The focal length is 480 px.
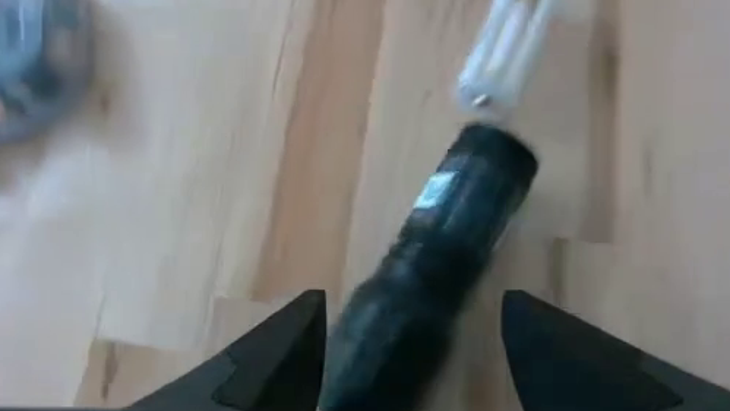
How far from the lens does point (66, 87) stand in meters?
0.19

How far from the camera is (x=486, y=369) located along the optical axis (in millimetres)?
144

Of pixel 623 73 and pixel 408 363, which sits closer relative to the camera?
pixel 408 363

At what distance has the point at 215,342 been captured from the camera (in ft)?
0.52

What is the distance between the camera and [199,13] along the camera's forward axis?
20.1cm

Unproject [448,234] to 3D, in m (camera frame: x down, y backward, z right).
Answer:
(0.008, -0.126, 0.022)

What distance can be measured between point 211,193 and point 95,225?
4.6 centimetres

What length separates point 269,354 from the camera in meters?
0.07

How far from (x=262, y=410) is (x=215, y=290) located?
10.9 centimetres

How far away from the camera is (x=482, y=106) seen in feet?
0.56

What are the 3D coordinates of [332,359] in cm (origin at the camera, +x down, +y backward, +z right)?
(4.0, -12.1, -0.8)

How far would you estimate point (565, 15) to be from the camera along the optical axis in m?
0.18

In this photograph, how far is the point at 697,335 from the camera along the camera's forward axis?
0.14 m

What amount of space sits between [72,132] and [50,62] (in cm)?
2.7

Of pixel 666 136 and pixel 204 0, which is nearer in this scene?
pixel 666 136

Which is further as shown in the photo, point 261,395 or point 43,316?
point 43,316

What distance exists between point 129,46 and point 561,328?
199 mm

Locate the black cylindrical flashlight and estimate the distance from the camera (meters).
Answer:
(441, 272), 0.124 meters
